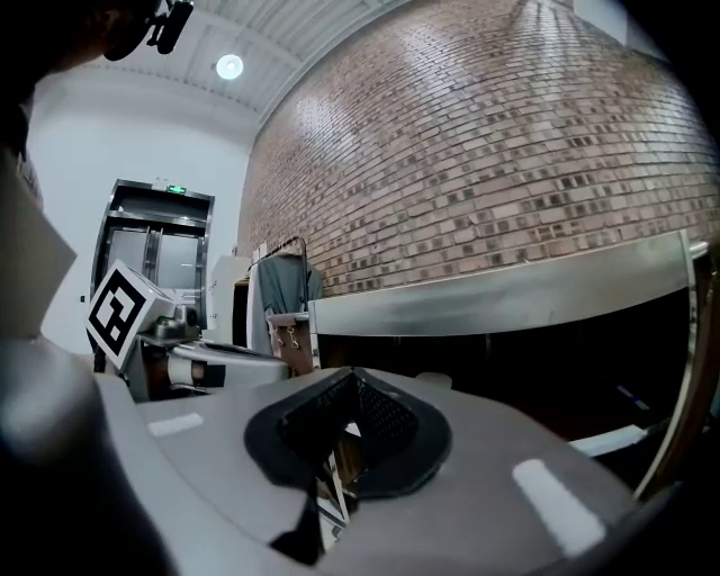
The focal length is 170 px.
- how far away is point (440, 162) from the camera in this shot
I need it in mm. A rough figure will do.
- ~678 mm
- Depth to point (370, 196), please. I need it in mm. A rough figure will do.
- ~934 mm
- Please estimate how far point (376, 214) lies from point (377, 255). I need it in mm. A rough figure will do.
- ~242 mm
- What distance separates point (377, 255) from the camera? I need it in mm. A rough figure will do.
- ~896 mm
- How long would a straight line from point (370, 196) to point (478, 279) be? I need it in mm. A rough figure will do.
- ~909 mm
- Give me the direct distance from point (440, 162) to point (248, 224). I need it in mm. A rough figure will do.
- ~2797 mm
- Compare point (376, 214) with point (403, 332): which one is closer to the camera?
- point (403, 332)
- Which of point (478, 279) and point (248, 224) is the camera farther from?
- point (248, 224)
